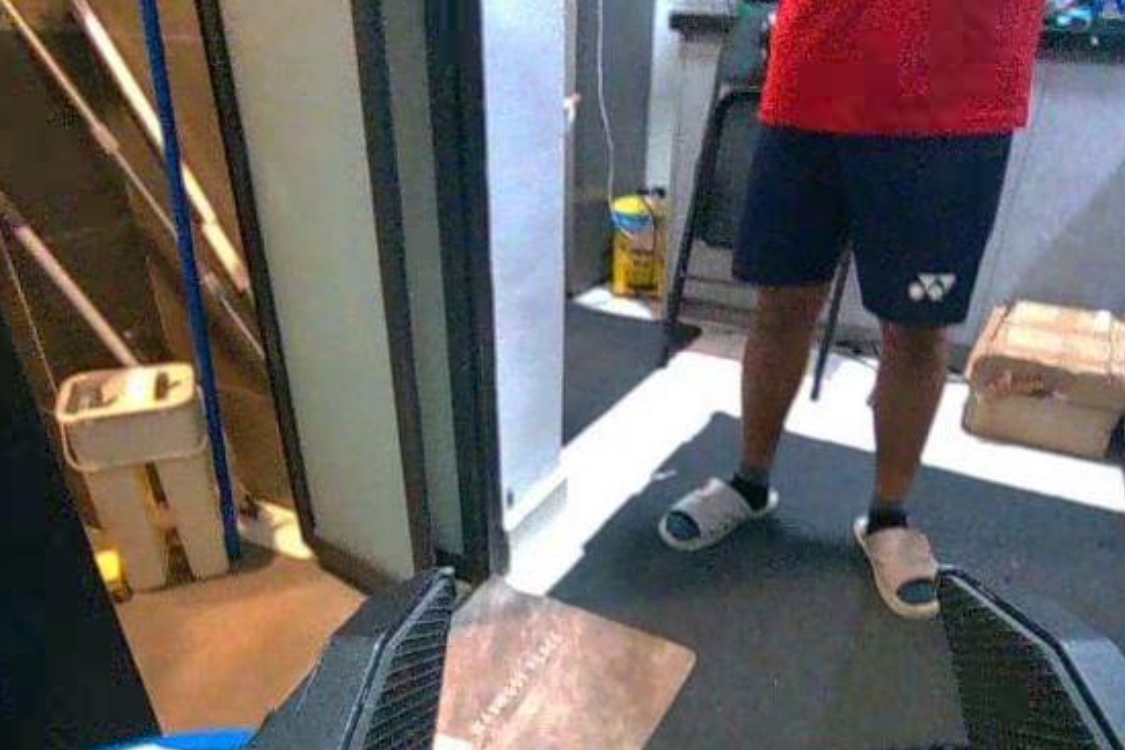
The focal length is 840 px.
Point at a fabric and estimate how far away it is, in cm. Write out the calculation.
Position in the image: (859, 64)
Endpoints: (769, 66), (1031, 66)
Apparent span = 1031 - 769 = 262 px
True span ~ 33.2 cm
Distance = focal length * true span / apparent span = 840 * 33.2 / 262 = 106.4 cm
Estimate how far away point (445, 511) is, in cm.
128.6
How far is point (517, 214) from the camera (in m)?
1.158
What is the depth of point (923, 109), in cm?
105.6
